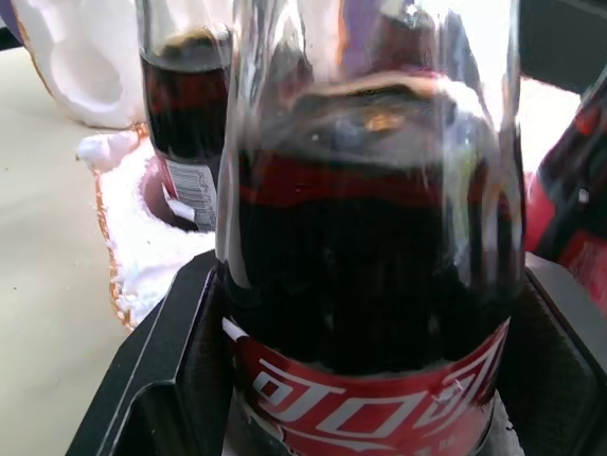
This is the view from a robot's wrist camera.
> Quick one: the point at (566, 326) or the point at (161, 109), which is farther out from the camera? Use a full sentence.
Checking the point at (161, 109) against the point at (566, 326), the farther from the camera turns out to be the point at (161, 109).
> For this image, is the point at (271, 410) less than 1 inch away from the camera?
Nope.
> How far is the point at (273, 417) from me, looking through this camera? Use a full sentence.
The distance from the camera to the point at (273, 417) is 2.6 inches.
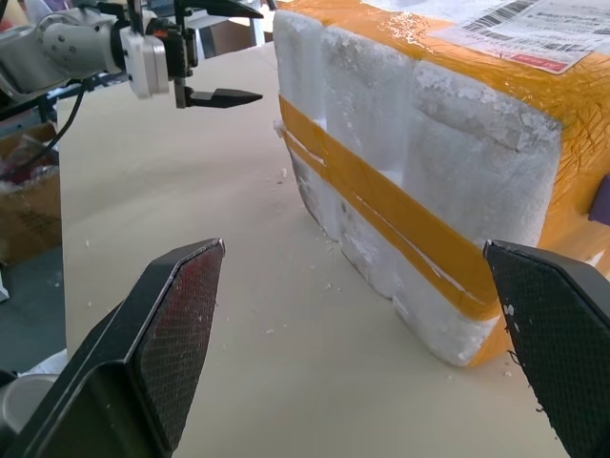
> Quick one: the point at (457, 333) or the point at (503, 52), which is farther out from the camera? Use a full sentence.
Checking the point at (503, 52) against the point at (457, 333), the farther from the camera turns out to be the point at (457, 333).
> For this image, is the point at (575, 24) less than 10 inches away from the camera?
Yep.
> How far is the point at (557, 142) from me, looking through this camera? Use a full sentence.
The distance from the camera to the point at (557, 142) is 4.7 inches.
